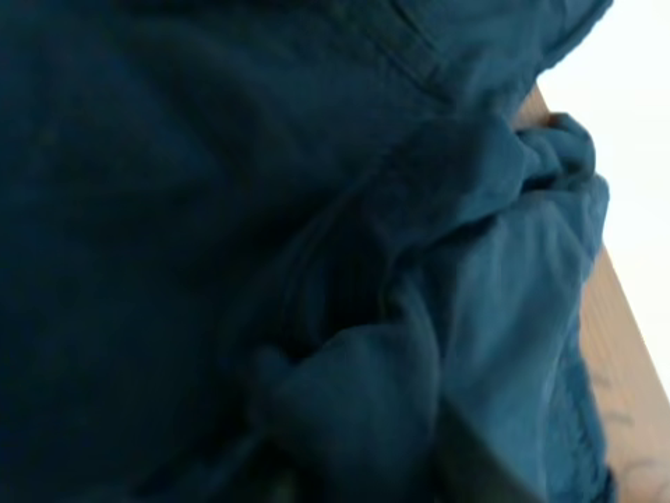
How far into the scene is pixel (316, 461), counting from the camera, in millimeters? 76
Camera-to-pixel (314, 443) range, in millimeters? 76
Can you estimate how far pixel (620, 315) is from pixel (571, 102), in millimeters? 206
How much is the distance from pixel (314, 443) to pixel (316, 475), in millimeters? 5
